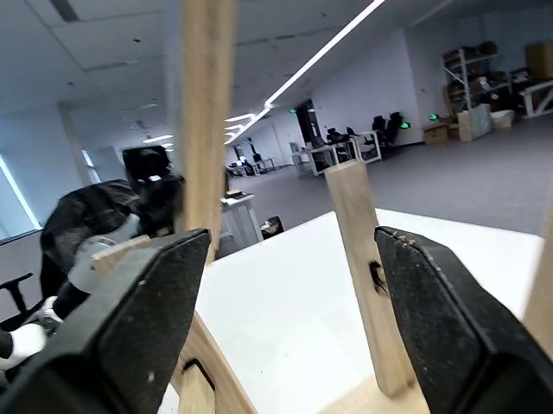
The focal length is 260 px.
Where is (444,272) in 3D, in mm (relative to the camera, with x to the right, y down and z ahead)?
(39, 12, 62)

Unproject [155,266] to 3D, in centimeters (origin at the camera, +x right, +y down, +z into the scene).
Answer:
(-3.1, 1.1, 6.5)

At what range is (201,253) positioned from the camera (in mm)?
93

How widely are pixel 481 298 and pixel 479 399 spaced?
2.0cm

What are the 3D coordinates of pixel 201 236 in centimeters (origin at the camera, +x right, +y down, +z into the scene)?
(-2.8, 0.6, 9.3)

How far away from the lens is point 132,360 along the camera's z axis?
6.0 cm

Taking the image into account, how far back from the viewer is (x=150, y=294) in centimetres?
6.3

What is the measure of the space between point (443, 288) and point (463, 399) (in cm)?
2.3

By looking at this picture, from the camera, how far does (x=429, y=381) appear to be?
0.214 ft

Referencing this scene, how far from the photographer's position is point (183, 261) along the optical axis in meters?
0.080

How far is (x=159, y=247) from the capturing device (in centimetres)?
7.2

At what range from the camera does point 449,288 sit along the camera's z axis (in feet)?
0.193

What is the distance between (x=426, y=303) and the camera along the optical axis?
65 millimetres

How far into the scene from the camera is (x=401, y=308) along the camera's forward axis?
0.081 metres
